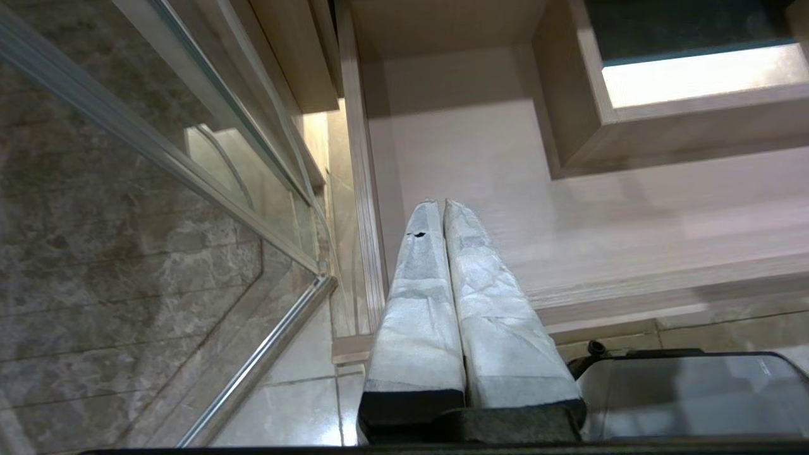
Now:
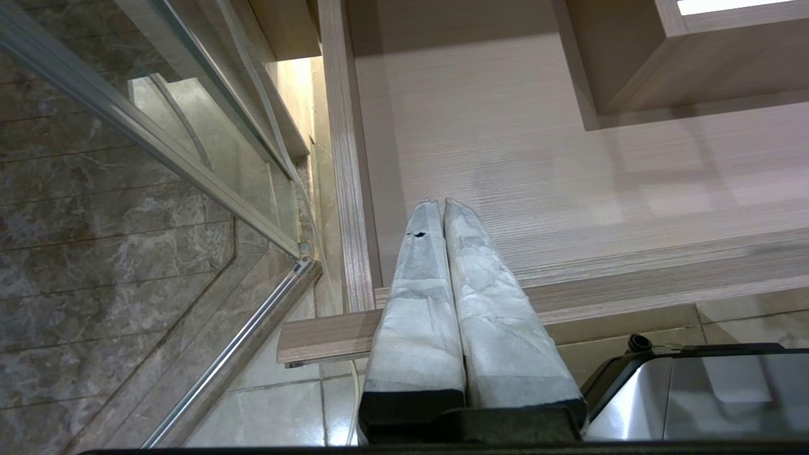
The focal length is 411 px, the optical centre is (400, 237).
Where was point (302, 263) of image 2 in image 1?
[320, 278]
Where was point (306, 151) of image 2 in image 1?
[322, 182]
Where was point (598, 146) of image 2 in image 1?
[562, 192]
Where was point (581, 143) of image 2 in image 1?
[549, 189]
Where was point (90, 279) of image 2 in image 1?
[140, 290]
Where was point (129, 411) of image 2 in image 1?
[176, 402]
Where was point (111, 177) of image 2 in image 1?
[155, 202]
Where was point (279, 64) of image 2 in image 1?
[304, 116]
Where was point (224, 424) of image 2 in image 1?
[255, 414]
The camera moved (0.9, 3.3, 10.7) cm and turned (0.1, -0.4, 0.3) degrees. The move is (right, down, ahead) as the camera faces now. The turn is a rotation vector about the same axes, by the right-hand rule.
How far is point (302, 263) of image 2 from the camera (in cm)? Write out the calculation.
In image 1: (320, 278)
Lens distortion: small
Corrected for the turn = (320, 278) rotated by (-0.1, 0.4, -0.3) degrees = (323, 279)
Disparity in x = 323 - 302 = 21 px
Pixels from centre = 323 - 400 = -77 px
Depth = (focal length * move right - pixels from centre * move ahead) / disparity = (411 * 0.9 - (-77) * 10.7) / 21 = (369.9 - (-823.9)) / 21 = 1193.8 / 21 = 56.8 cm
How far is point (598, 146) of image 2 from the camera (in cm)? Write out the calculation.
In image 1: (562, 192)
Lens distortion: small
Corrected for the turn = (562, 192) rotated by (-0.1, 0.4, -0.3) degrees = (565, 192)
Disparity in y = 192 - 146 = 46 px
Pixels from centre = 192 - 237 = -45 px
Depth = (focal length * move down - pixels from centre * move ahead) / disparity = (411 * 3.3 - (-45) * 10.7) / 46 = (1356.3 - (-481.5)) / 46 = 1837.8 / 46 = 40.0 cm
